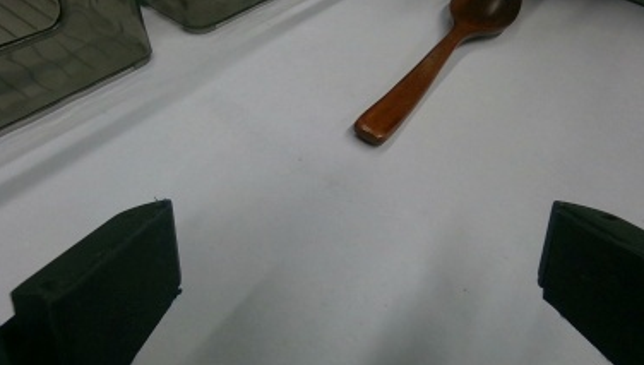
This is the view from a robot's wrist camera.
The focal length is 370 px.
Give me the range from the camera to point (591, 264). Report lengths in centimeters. 7.2 cm
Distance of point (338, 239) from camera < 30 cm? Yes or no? Yes
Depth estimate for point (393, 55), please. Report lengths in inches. 8.5 in
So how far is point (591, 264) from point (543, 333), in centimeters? 6.7 cm
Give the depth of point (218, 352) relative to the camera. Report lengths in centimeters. 11.1 cm
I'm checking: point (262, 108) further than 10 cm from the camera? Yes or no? Yes
